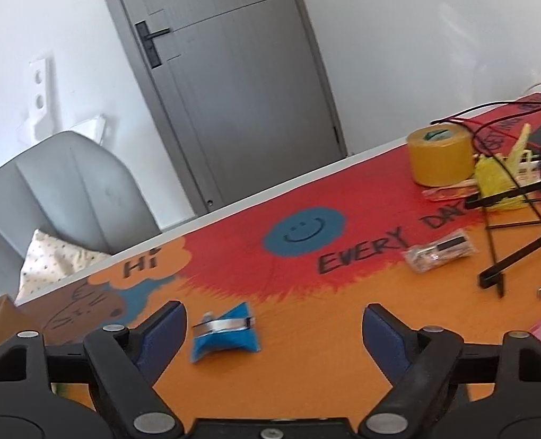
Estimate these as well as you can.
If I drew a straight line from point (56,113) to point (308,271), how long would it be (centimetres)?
175.6 cm

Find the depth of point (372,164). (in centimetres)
53.4 cm

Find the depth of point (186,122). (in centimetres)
185.1 cm

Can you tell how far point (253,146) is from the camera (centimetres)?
198.6 cm

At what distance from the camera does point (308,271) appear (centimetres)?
38.3 cm

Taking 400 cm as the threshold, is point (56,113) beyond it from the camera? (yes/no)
no

